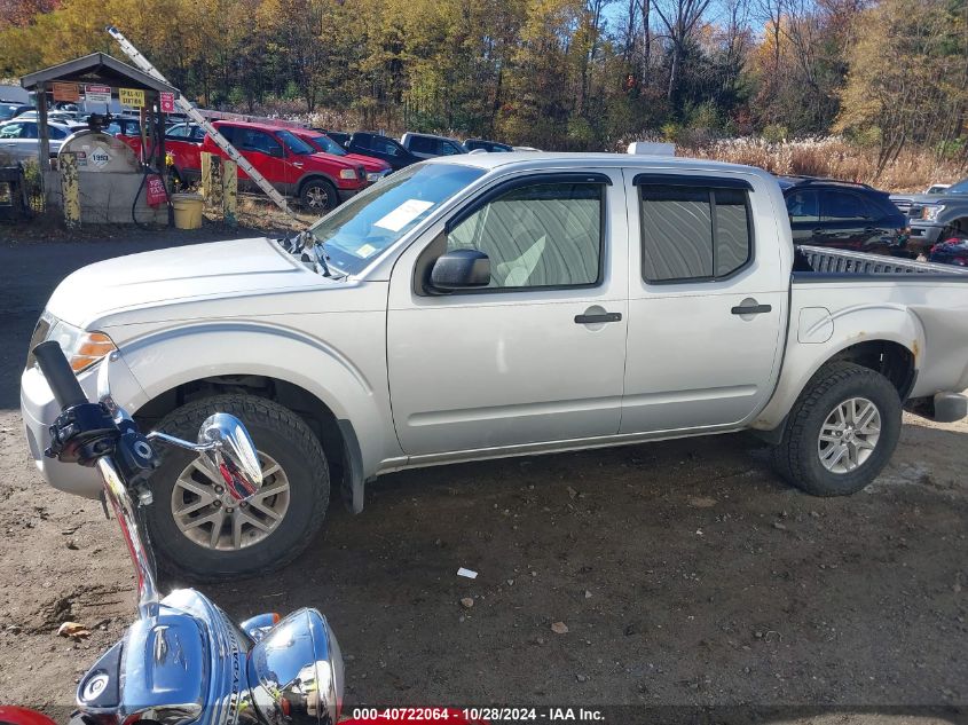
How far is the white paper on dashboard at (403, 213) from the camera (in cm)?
414.8
